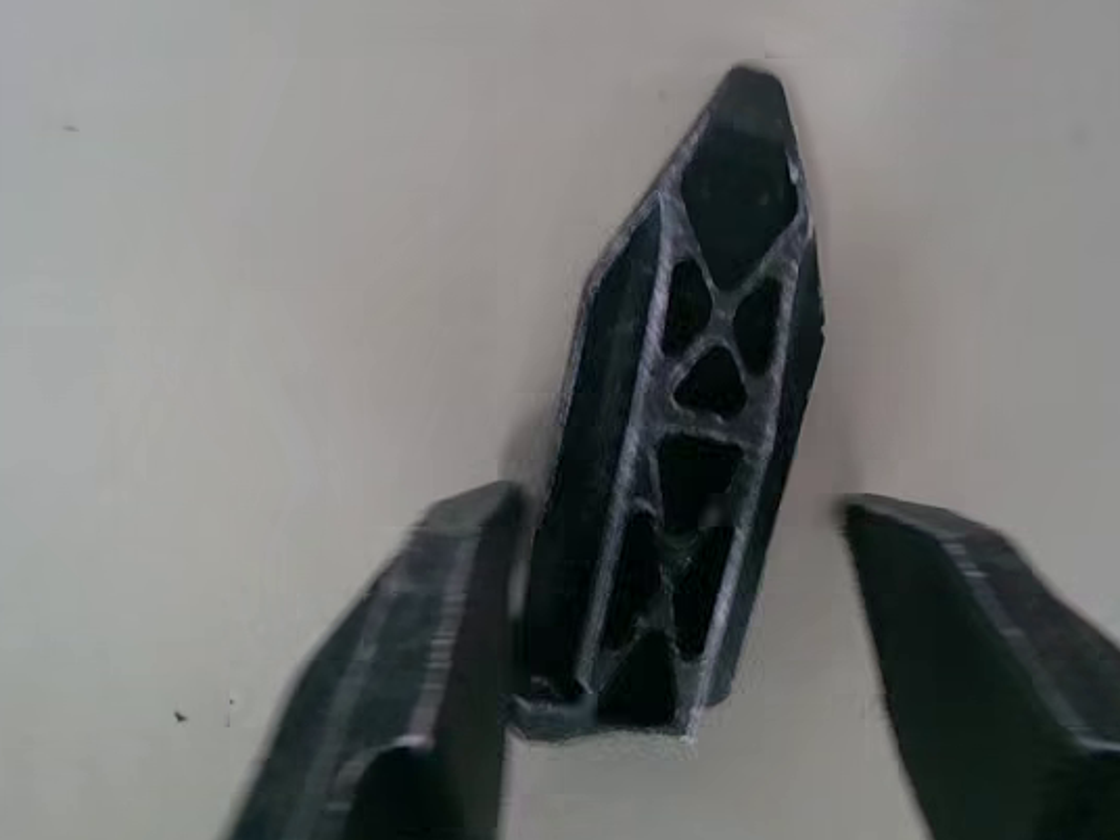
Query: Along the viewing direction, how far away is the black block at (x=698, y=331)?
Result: 8 centimeters
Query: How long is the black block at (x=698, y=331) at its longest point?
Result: 7 centimeters
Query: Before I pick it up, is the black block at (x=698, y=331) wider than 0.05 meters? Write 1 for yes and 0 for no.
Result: 0
